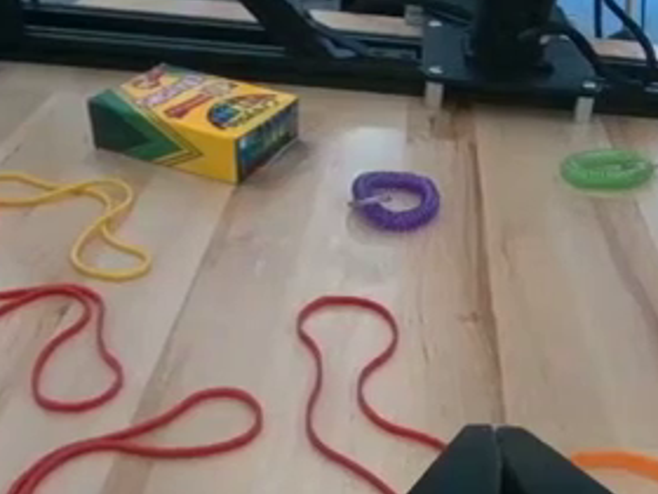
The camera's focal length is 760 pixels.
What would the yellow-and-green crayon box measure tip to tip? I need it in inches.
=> 4.4 in
